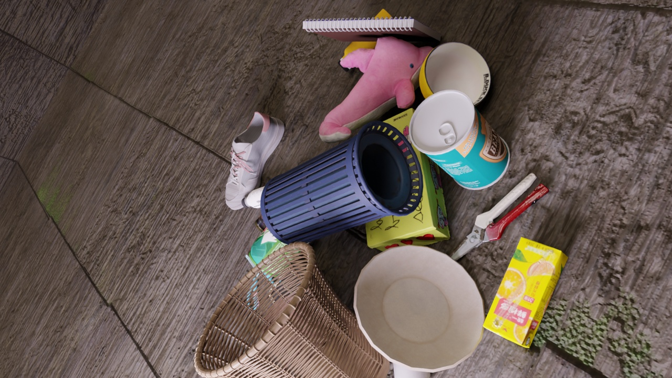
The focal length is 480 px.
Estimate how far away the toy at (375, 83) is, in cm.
87.6
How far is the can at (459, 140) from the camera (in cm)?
72.8
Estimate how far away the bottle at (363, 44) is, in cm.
101.6
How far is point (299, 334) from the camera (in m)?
0.828
